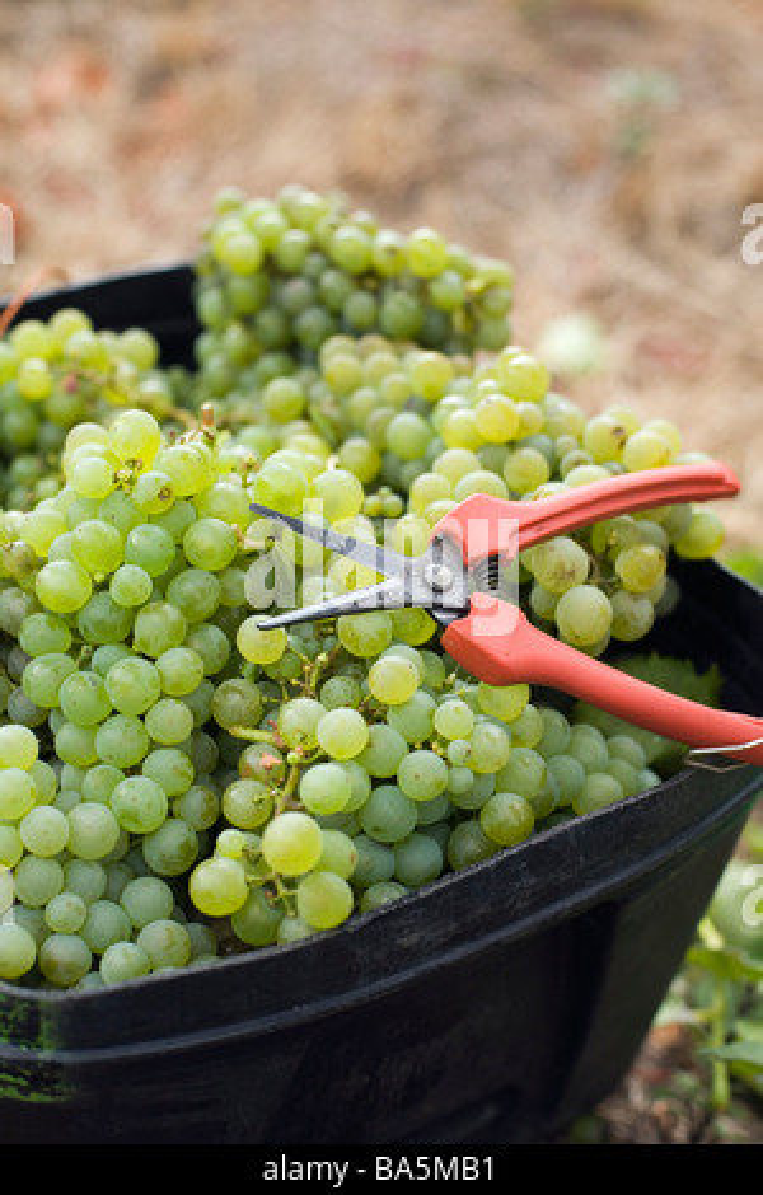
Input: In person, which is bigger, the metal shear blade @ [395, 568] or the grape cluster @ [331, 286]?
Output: grape cluster
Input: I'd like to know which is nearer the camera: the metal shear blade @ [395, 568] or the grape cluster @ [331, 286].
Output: metal shear blade
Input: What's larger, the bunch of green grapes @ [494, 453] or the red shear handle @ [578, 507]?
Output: bunch of green grapes
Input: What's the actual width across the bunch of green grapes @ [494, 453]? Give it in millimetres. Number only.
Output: 81
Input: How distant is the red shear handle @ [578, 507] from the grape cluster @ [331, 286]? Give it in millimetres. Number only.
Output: 193
